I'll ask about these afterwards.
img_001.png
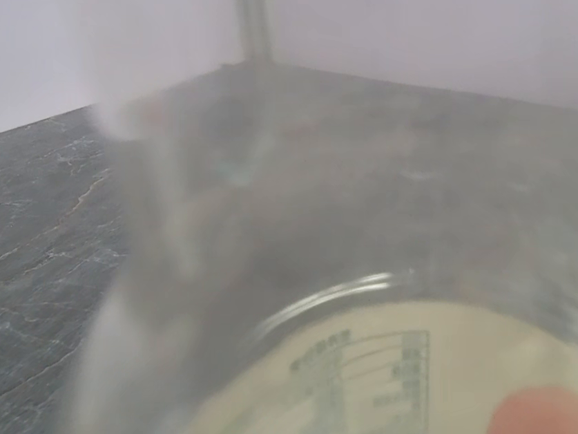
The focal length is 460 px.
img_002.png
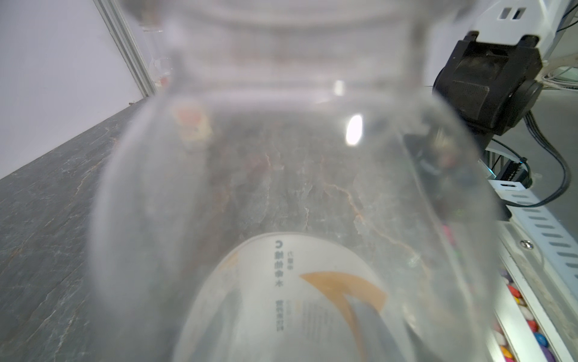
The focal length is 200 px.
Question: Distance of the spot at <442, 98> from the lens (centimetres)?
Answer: I'd estimate 21.5 centimetres.

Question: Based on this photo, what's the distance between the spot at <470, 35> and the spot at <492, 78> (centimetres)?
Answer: approx 4.8 centimetres

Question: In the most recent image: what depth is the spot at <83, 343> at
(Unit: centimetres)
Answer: The camera is 17.5 centimetres from the spot at <83, 343>.

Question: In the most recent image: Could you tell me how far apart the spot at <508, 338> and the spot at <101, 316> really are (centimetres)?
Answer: They're about 35.3 centimetres apart.

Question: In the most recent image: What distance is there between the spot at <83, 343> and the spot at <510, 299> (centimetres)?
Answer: About 37.8 centimetres, straight-line.

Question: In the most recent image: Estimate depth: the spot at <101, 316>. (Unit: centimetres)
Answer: About 18.9 centimetres.

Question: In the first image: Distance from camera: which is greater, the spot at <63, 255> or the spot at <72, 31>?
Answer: The spot at <72, 31>, I'd say.

